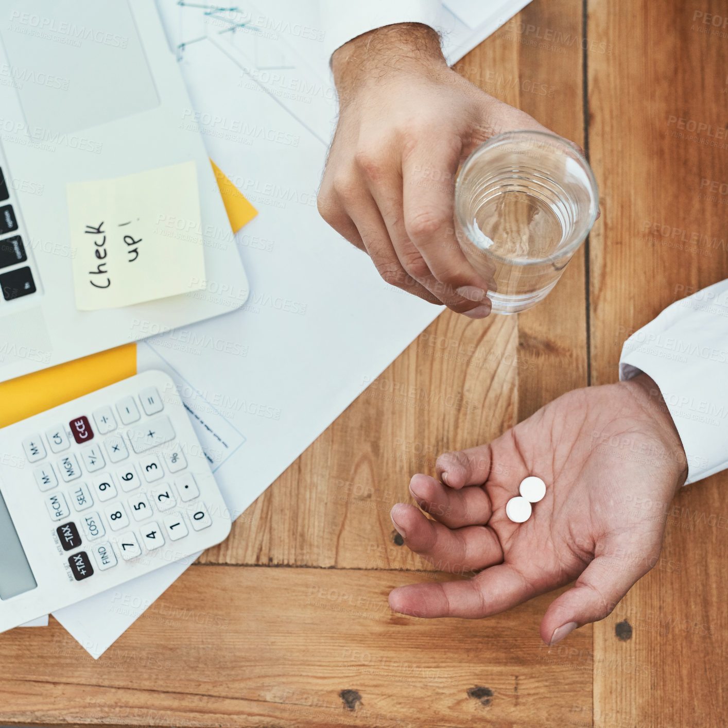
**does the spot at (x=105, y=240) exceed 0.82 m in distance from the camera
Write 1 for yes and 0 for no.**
0

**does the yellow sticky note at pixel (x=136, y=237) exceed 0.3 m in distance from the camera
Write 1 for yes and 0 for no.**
1

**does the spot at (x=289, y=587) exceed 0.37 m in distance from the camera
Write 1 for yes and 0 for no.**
1

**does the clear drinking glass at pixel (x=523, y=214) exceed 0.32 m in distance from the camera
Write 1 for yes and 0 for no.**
1

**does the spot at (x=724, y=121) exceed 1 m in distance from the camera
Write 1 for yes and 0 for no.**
0

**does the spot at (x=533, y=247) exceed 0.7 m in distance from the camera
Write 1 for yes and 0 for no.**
0

